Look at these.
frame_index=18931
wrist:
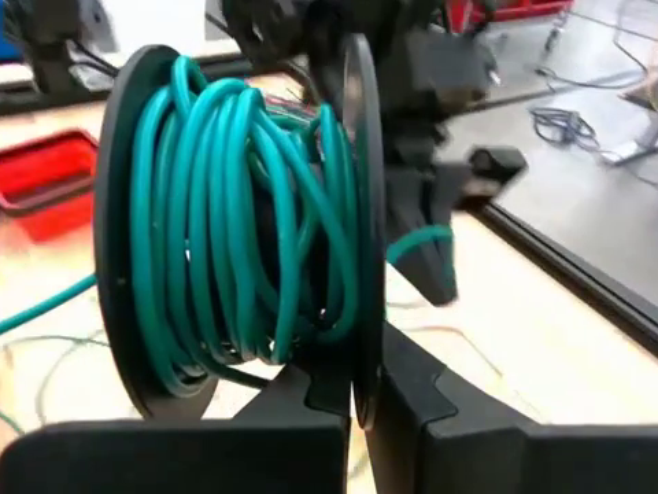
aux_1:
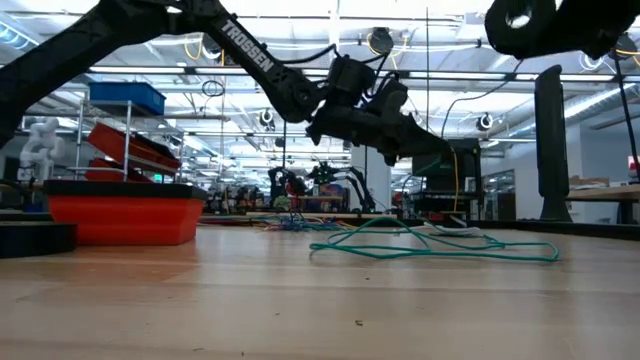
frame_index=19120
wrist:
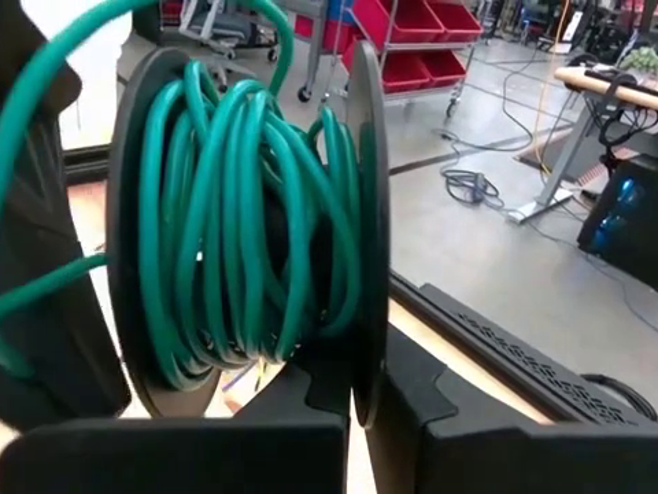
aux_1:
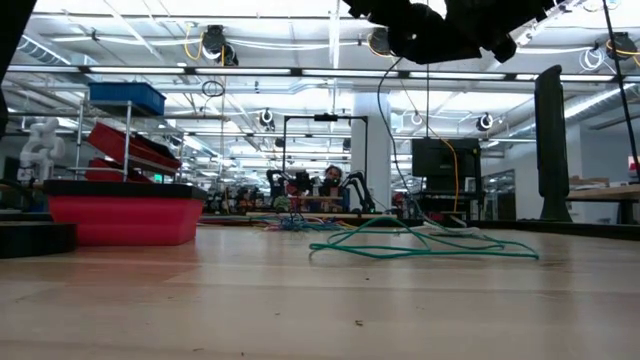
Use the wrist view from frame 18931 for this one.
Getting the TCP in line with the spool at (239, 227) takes 0.024 m left and 0.031 m up.
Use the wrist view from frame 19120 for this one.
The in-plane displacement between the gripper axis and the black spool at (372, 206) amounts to 0.000 m right and 0.035 m up.
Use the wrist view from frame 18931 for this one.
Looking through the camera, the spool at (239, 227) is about 0.081 m away.
